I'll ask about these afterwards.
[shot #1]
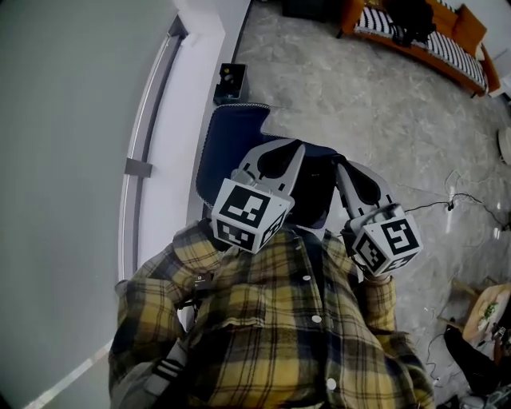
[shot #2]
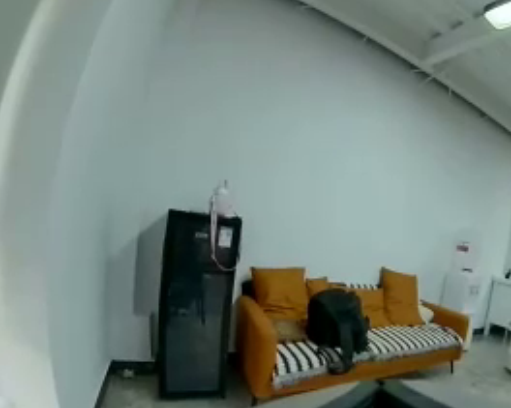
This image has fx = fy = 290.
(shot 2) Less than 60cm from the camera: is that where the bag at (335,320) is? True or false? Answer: False
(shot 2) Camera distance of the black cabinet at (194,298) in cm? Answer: 153
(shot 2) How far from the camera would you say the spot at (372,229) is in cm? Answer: 217
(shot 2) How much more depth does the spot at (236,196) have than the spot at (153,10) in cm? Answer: 58
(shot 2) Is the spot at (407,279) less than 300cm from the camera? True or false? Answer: True
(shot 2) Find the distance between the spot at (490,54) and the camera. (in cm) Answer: 185
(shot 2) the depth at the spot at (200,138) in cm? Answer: 186
